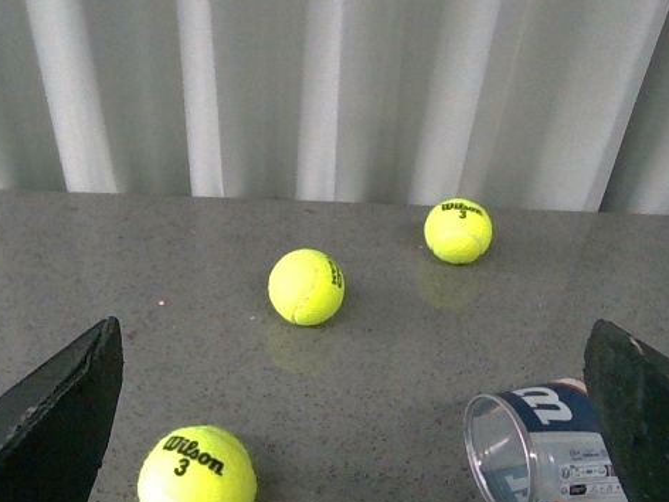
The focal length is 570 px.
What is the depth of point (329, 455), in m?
0.39
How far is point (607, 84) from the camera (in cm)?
62.8
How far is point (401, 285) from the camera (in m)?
0.57
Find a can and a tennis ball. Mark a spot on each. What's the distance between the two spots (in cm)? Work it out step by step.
Can: at (539, 460), depth: about 30.7 cm
Tennis ball: at (199, 481), depth: about 30.8 cm
Gap across the image: about 18.7 cm
Depth gap = 30.8 - 30.7 = 0.1 cm
Distance = sqrt(gap across the image^2 + depth gap^2) = sqrt(18.7^2 + 0.1^2) = 18.7 cm
